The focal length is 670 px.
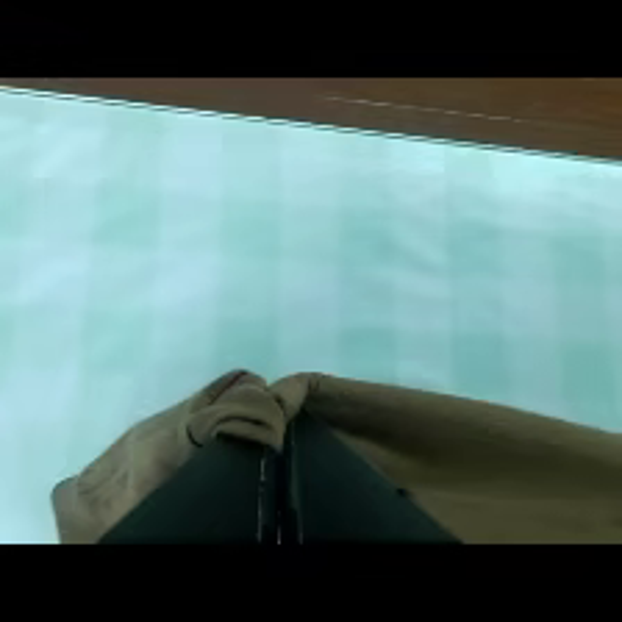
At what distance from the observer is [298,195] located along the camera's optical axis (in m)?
0.45

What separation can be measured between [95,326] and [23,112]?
152 mm

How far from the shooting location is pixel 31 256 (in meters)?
0.41

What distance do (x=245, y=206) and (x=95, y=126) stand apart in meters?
0.11

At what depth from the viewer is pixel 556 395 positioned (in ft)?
1.47

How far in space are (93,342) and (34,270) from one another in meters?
0.06

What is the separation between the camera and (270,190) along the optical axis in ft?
1.48

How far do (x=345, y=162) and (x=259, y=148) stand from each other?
0.200 ft

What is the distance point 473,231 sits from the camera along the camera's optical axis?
46.9cm

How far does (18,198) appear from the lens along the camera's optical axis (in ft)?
1.38

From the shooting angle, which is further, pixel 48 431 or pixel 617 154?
pixel 617 154

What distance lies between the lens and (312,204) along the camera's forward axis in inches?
17.87

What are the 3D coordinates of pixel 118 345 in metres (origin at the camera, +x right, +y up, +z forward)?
(-0.105, -0.015, 0.407)

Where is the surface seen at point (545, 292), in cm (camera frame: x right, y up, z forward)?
(17.9, 2.0, 46.6)

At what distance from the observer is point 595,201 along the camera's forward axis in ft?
1.62

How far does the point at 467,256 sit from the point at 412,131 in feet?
0.33

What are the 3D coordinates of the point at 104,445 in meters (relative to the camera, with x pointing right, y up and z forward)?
(-0.109, -0.073, 0.390)

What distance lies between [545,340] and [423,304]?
3.51 inches

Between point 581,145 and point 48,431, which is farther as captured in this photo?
point 581,145

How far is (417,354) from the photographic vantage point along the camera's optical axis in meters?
0.44
